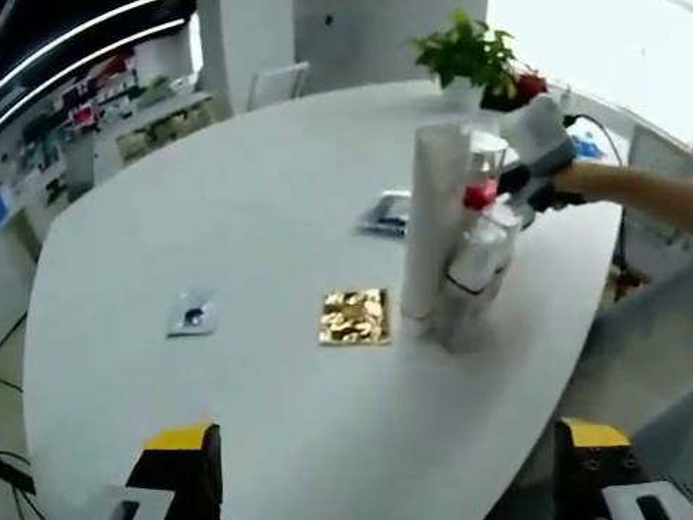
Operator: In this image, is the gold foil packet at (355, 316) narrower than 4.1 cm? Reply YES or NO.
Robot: NO
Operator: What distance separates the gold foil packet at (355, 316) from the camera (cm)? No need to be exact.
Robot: 29
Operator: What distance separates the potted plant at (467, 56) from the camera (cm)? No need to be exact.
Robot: 69
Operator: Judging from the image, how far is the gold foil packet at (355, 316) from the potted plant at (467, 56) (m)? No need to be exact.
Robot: 0.91
